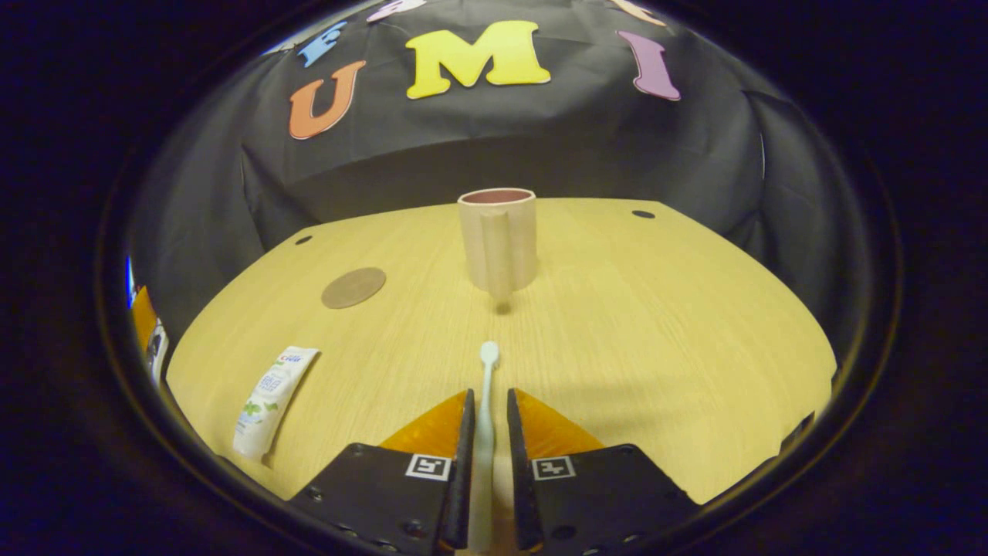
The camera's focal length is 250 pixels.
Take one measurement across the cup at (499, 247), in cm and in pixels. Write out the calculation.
Actual span ≈ 7.0 cm
Edges: (465, 252), (536, 243)
Apparent span = √((536 − 465)² + (252 − 243)²) = 72 px
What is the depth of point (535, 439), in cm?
8.7
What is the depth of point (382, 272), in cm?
31.4
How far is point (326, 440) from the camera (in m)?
0.109
